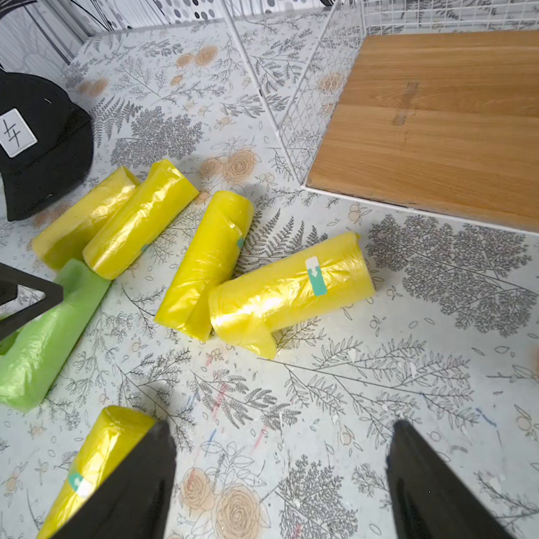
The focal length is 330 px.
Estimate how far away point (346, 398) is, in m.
0.25
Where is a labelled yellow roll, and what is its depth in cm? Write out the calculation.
Position in the image: (209, 261)
Opposite edges: (180, 330), (233, 193)
Span in pixels = √((233 - 180)² + (330 - 193)²) = 147 px
Physical span ≈ 12.7 cm
Depth = focal length · physical span / span in pixels = 330 · 12.7 / 147 = 28.5 cm
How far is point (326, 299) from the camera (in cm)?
25.0
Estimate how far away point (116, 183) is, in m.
0.38
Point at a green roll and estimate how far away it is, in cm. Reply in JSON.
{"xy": [21, 380], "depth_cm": 32.3}
